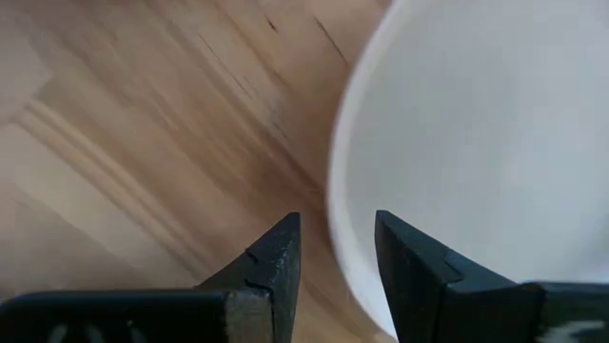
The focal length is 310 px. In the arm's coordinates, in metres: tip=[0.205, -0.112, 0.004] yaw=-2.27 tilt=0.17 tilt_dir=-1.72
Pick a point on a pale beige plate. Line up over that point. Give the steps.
Pale beige plate: at (476, 143)
Where the gripper would land: (328, 204)
Offset right in the image ≈ 0.067 m
Offset up in the image ≈ 0.023 m
Image right, in the arm's axes = (cos(yaw), sin(yaw)) = (cos(-2.27), sin(-2.27)) = (-0.644, -0.765)
Image up, in the arm's axes = (-sin(yaw), cos(yaw)) = (0.765, -0.644)
Move = offset right × image right + offset up × image up = 0.067 × (-0.644, -0.765) + 0.023 × (0.765, -0.644) = (-0.026, -0.066) m
Goal = tip + move = (0.205, -0.112) + (-0.026, -0.066) = (0.179, -0.178) m
Distance to move = √((-0.026)² + (-0.066)²) = 0.071 m
Lined up to begin with (within 0.02 m)? 0.071 ≥ 0.02, so no
